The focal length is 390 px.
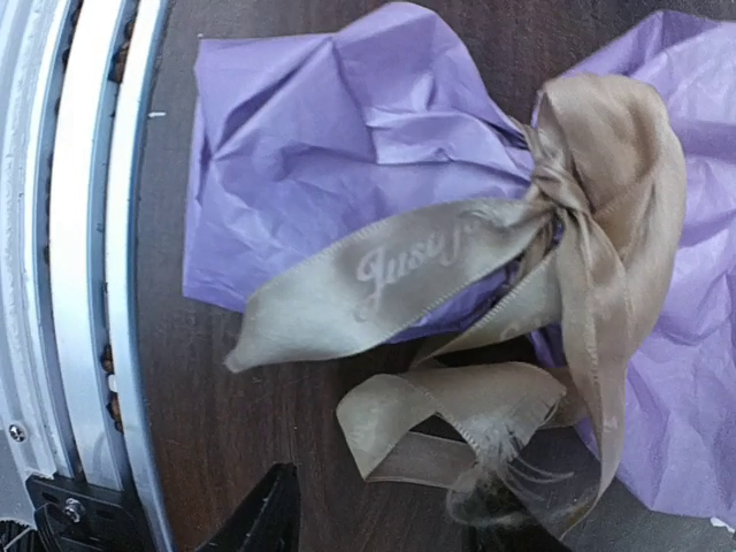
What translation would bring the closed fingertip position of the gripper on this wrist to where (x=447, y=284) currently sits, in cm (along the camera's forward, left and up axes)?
(0.0, -1.6, 5.2)

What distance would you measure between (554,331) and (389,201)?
0.195 ft

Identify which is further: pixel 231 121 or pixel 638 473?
pixel 638 473

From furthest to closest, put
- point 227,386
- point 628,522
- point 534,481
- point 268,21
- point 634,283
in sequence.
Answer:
point 628,522 > point 534,481 > point 227,386 > point 268,21 > point 634,283

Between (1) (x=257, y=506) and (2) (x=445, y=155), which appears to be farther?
(2) (x=445, y=155)

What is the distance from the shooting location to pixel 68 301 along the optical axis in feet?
0.408

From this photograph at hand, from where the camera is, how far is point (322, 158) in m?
0.091

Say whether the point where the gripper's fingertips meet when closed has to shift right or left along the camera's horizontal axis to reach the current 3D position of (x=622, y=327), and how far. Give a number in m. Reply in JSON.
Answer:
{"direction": "right", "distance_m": 0.050}

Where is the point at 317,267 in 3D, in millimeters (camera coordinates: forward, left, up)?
(89, 13, 1)

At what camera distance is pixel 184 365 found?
13.6 centimetres

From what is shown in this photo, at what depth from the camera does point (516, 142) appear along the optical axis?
0.305ft

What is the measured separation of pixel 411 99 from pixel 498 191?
0.033 metres

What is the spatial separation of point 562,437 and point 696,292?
107 millimetres

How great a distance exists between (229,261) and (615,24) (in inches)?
7.62

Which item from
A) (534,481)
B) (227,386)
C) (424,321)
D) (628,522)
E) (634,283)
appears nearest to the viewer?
(634,283)

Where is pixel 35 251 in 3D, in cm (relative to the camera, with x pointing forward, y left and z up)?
(11.8, 14.0, 0.9)

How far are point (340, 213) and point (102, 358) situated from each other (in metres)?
0.124

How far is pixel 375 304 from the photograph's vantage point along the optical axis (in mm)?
91

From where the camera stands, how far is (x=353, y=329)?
92mm

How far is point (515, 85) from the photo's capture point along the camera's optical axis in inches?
5.25

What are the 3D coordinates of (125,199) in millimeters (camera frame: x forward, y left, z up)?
(122, 91, 27)

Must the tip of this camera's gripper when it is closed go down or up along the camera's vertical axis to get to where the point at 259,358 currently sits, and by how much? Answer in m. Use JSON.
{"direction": "up", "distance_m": 0.033}

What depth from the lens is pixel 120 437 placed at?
0.140m

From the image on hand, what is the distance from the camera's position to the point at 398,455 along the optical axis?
0.497ft

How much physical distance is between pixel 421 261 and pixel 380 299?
0.52 inches

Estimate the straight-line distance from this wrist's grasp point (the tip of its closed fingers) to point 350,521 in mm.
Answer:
94

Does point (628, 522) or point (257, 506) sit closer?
point (257, 506)
